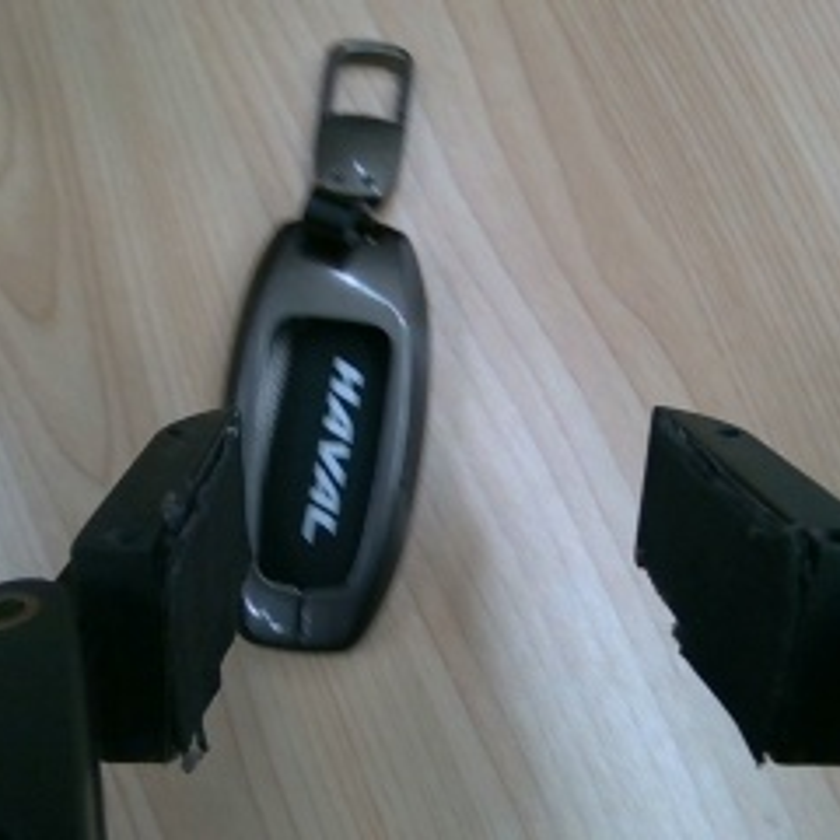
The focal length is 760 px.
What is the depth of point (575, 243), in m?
0.179
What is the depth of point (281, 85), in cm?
18.4
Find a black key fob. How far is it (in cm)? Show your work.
Location: (334, 341)
Edges: (236, 346), (425, 346)
Size in pixels = 425 - 236 = 189 px
True size ≈ 3.8 cm
Depth = focal length × true size / size in pixels = 760 × 3.8 / 189 = 15.3 cm
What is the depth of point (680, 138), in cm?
18.5
